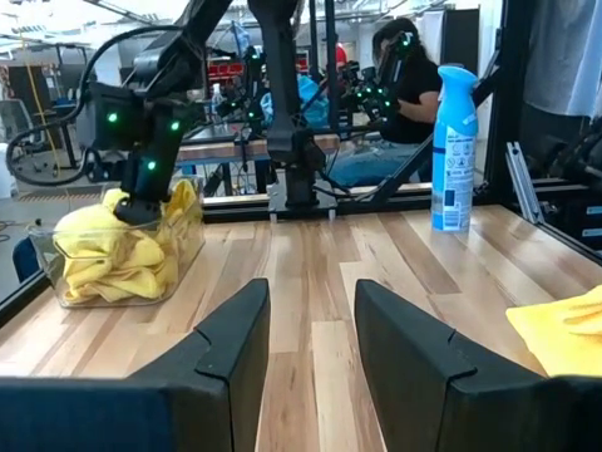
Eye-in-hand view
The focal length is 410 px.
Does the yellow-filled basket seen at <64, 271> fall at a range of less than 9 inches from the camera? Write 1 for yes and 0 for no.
0
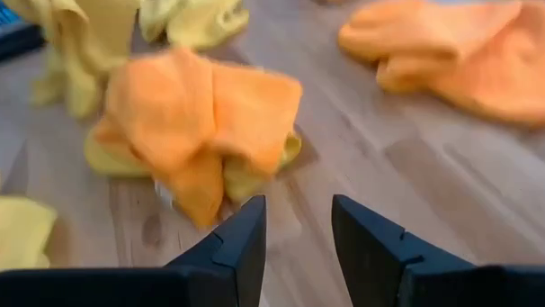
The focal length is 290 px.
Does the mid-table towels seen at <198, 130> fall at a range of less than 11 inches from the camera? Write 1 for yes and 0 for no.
1
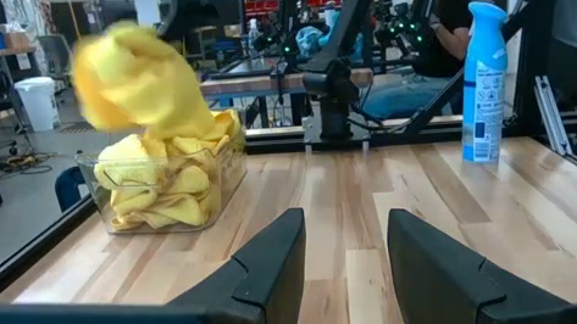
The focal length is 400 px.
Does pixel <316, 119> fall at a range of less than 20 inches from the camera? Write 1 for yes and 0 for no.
0
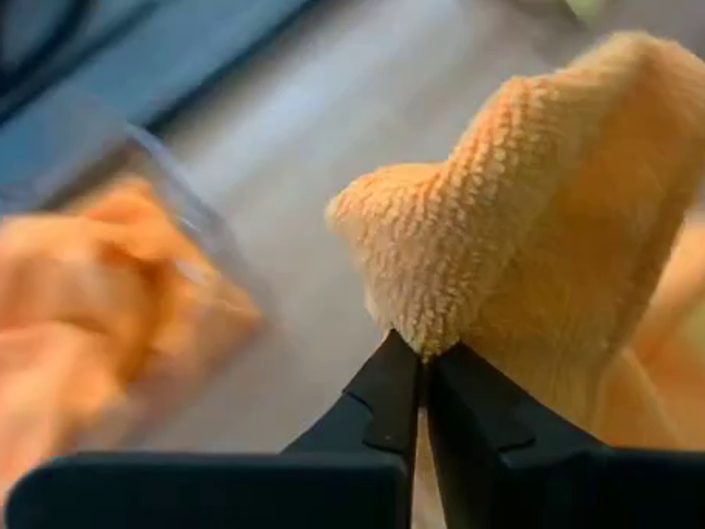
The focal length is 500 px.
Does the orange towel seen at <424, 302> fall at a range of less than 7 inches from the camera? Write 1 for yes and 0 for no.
1
